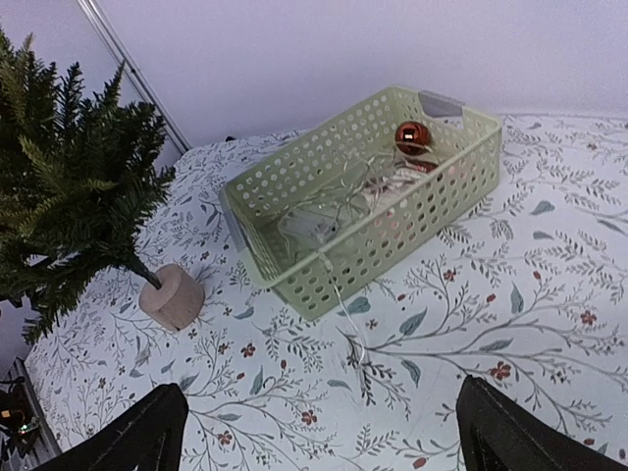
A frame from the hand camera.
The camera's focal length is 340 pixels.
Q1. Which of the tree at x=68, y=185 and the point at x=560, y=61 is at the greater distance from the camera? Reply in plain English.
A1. From the camera's viewpoint, the farther of the tree at x=68, y=185 and the point at x=560, y=61 is the point at x=560, y=61.

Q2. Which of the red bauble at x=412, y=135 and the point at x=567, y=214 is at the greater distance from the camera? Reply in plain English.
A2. From the camera's viewpoint, the farther of the red bauble at x=412, y=135 and the point at x=567, y=214 is the red bauble at x=412, y=135.

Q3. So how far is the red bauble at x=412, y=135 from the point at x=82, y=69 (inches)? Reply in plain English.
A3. Between the red bauble at x=412, y=135 and the point at x=82, y=69, the distance is 31.3 inches.

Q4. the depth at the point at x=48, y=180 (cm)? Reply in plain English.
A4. The depth of the point at x=48, y=180 is 19.4 centimetres.

